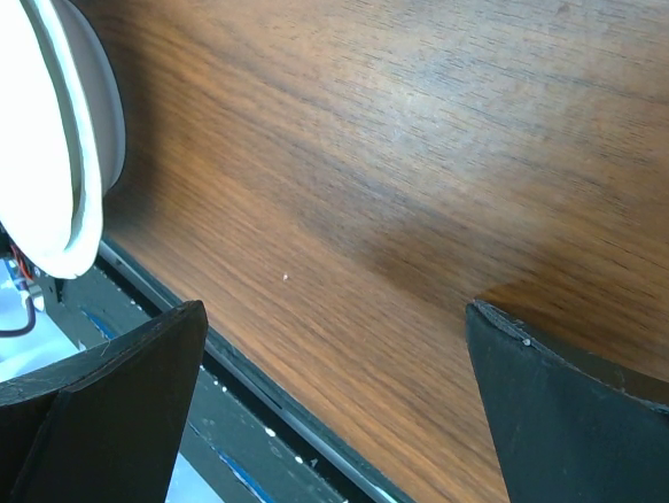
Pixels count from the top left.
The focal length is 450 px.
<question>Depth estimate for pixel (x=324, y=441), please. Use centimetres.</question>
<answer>Approx. 24.1cm.</answer>
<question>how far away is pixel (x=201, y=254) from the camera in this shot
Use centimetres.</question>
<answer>Approx. 25.1cm.</answer>
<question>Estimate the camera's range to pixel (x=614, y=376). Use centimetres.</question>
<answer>Approx. 8.3cm.</answer>
